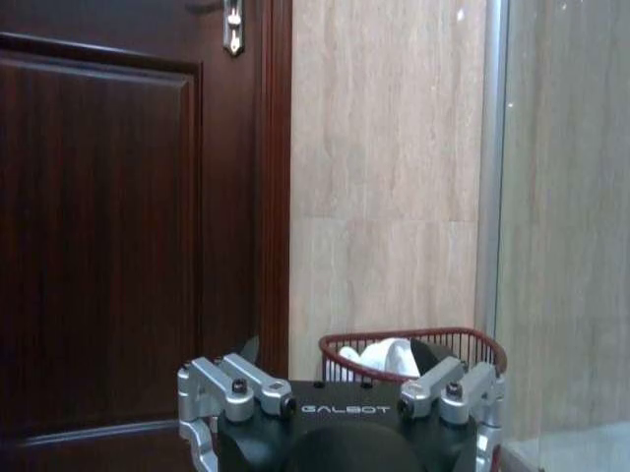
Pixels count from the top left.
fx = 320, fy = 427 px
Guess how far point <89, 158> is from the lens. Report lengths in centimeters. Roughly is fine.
About 69 centimeters
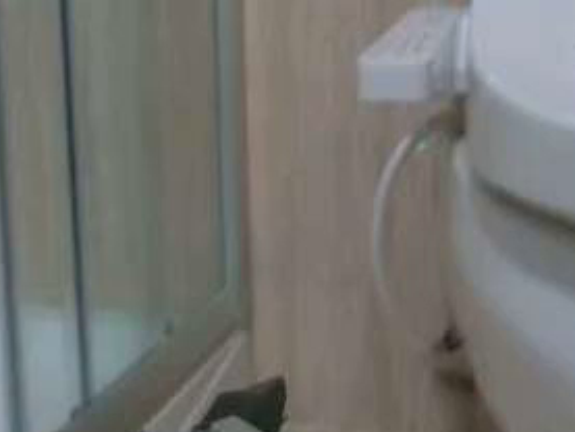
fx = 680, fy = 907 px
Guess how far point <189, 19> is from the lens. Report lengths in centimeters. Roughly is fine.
About 114 centimeters
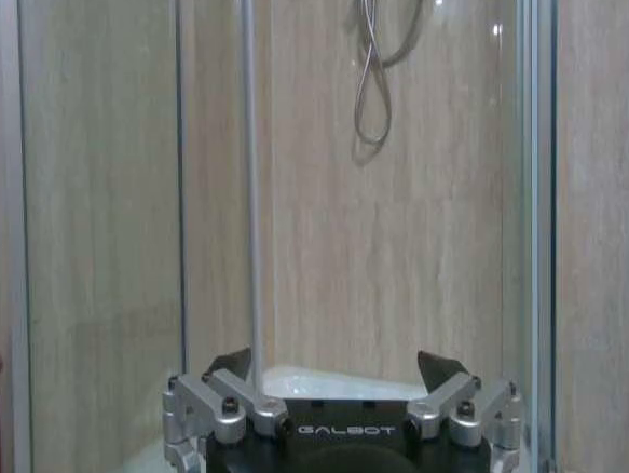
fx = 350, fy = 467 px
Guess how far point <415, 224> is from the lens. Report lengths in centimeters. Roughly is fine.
About 115 centimeters
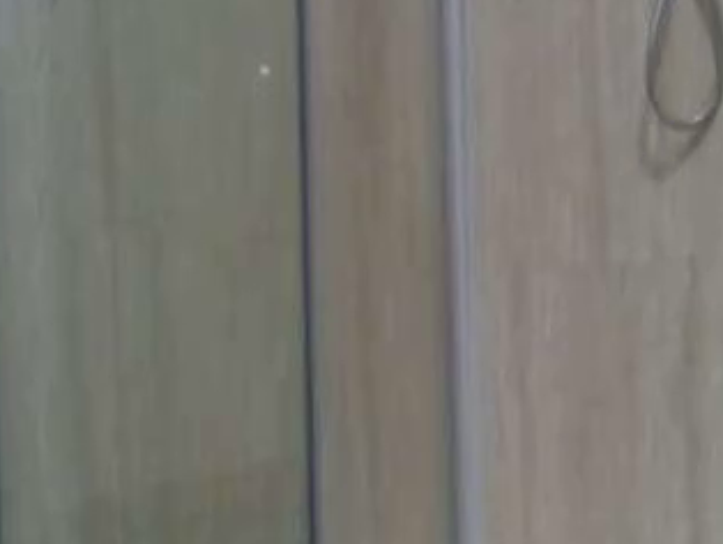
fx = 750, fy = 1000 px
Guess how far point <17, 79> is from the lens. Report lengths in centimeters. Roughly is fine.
About 74 centimeters
